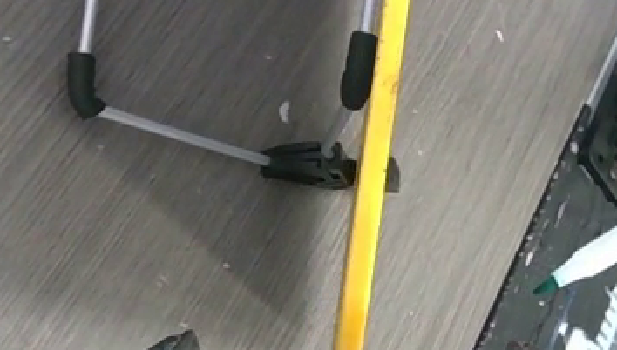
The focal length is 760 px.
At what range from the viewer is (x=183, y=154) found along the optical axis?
34.6 centimetres

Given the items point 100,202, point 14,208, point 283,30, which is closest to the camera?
point 14,208

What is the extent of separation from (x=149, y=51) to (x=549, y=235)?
307 mm

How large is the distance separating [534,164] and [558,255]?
6.7 centimetres

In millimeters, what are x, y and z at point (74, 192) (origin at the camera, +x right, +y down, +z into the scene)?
(-95, 8, 314)

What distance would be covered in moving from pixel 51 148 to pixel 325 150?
0.135m

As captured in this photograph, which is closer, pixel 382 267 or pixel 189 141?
pixel 189 141

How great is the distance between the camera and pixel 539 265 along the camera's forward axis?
19.75 inches

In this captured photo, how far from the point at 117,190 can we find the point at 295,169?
0.291 ft

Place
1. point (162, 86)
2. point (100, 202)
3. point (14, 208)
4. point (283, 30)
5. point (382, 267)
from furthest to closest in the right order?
1. point (382, 267)
2. point (283, 30)
3. point (162, 86)
4. point (100, 202)
5. point (14, 208)

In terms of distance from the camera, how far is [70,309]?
308 millimetres

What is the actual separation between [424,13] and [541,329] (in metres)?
0.223

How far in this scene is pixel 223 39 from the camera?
0.365 m

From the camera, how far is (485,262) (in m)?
0.467

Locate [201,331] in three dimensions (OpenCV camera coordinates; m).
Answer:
(-0.048, 0.072, 0.342)

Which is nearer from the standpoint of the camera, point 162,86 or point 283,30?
point 162,86

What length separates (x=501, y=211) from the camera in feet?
1.577

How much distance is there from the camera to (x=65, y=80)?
0.317m

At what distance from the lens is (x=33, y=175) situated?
12.03 inches

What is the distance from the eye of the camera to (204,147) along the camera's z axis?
1.154 feet

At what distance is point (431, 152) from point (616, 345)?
241 mm

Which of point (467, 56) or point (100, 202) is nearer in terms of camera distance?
point (100, 202)

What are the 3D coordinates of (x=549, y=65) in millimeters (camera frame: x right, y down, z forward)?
(169, -76, 527)
